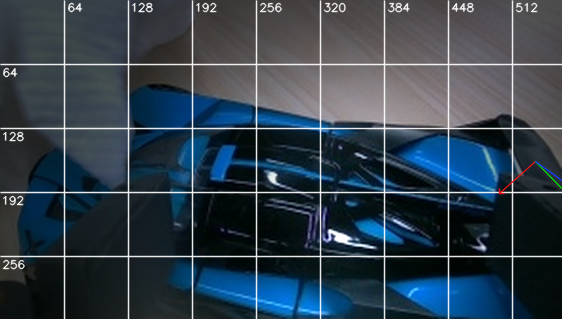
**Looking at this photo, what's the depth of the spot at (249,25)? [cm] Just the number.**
20.3

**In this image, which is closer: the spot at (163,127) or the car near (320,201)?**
car near (320,201)

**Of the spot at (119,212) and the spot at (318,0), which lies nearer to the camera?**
spot at (119,212)

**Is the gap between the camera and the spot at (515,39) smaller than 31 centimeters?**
Yes

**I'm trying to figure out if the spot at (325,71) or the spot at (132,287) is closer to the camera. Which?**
spot at (132,287)

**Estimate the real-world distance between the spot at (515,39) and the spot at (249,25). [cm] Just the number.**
12.8

